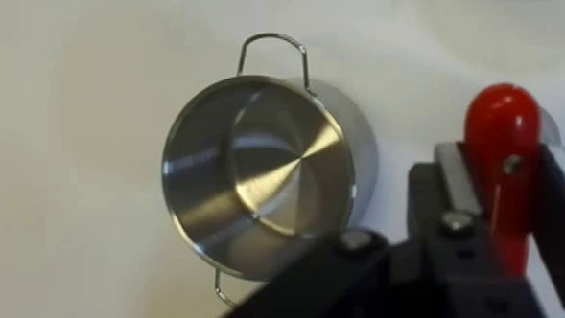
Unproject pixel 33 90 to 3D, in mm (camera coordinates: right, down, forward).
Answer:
(-155, -44, 463)

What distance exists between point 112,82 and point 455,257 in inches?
13.99

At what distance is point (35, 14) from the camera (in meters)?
0.46

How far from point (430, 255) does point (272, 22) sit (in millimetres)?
294

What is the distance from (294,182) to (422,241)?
0.27 meters

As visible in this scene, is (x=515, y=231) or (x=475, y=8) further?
(x=475, y=8)

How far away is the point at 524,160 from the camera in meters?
0.16

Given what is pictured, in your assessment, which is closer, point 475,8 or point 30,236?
point 475,8

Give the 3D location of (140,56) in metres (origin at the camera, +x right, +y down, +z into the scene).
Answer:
(-0.084, -0.062, 0.432)

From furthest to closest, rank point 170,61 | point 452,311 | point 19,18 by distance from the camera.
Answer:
1. point 19,18
2. point 170,61
3. point 452,311

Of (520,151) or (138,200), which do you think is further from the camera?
(138,200)

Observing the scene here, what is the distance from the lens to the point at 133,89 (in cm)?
43.6

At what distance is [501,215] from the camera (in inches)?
6.44

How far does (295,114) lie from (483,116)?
0.752ft

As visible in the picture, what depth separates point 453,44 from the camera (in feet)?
1.18

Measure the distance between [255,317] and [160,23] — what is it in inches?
13.52

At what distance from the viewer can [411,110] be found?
14.70 inches

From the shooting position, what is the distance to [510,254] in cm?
11.7

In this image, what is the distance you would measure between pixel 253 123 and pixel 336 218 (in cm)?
7.0

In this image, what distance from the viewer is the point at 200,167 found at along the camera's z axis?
0.38 m

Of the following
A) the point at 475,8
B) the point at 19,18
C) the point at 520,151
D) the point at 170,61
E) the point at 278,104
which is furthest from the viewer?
the point at 19,18

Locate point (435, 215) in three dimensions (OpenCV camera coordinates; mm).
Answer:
(31, 11, 139)

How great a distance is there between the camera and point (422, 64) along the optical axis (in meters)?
0.37
